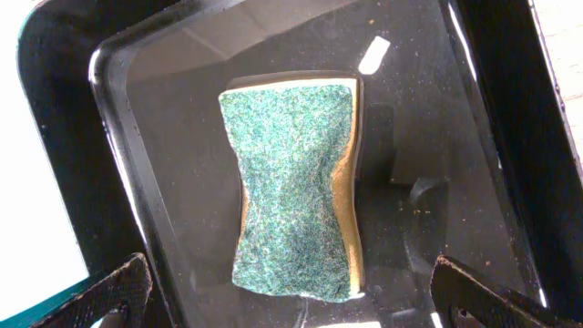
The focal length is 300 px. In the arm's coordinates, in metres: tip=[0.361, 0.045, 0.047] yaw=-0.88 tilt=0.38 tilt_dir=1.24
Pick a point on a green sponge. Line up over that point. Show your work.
Green sponge: at (291, 183)
Going straight down, the gripper lands at: (302, 241)
Gap right in the picture ≈ -0.004 m
Gap up in the picture ≈ 0.023 m
Picture right, in the arm's axes = (cos(yaw), sin(yaw)) = (cos(-0.88), sin(-0.88)) = (0.637, -0.771)
Picture up, in the arm's axes = (-sin(yaw), cos(yaw)) = (0.771, 0.637)
Move = gap right × picture right + gap up × picture up = -0.004 × (0.637, -0.771) + 0.023 × (0.771, 0.637) = (0.015, 0.018) m
New position = tip + move = (0.361, 0.045) + (0.015, 0.018) = (0.376, 0.063) m
Distance to move = √(0.015² + 0.018²) = 0.023 m
Already lined up (within 0.02 m)? 0.023 ≥ 0.02, so no
